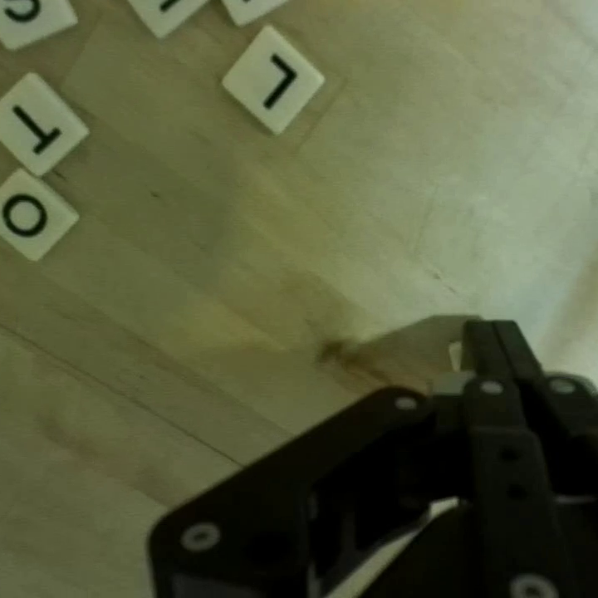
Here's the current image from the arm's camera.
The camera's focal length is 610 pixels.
Q: If the partly hidden tile at (x=31, y=217) were shoved to the right across the picture, would it head toward the middle or the edge?
A: the middle
Q: With y measured upward from the image's bottom edge, is the y of the separate tile at (x=275, y=80) less than the y of the partly hidden tile at (x=31, y=217)?
A: no
Q: Between the partly hidden tile at (x=31, y=217) and the separate tile at (x=275, y=80), which would min() with key set to pixel x return, the partly hidden tile at (x=31, y=217) or the separate tile at (x=275, y=80)?
A: the partly hidden tile
Q: Moving your eyes upward from the bottom of the picture, which do you hit first: the separate tile at (x=275, y=80) or the partly hidden tile at (x=31, y=217)?
A: the partly hidden tile
